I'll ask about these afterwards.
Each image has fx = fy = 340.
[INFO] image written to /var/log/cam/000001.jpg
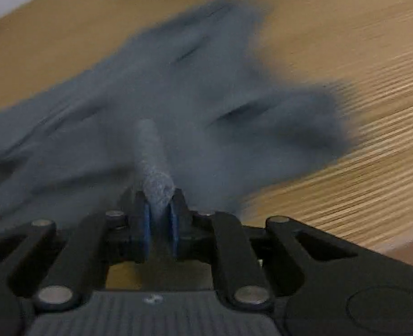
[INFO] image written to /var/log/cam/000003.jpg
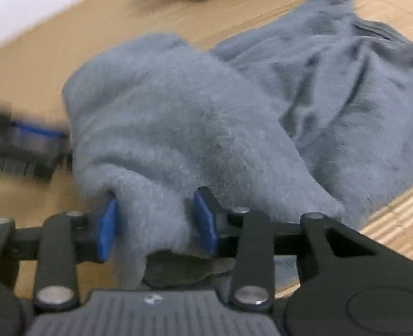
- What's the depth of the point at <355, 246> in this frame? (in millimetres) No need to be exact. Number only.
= 83
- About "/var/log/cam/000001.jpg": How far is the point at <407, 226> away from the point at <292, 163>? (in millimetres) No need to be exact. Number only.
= 119
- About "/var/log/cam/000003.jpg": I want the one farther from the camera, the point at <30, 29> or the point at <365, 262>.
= point at <30, 29>
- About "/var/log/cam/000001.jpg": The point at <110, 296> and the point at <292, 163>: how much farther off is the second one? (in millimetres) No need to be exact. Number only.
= 237
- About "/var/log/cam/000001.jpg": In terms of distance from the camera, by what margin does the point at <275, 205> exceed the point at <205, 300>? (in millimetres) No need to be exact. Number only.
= 217
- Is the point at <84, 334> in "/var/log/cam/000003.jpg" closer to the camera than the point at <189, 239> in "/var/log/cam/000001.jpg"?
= yep
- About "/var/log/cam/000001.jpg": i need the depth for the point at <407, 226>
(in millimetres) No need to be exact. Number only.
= 235
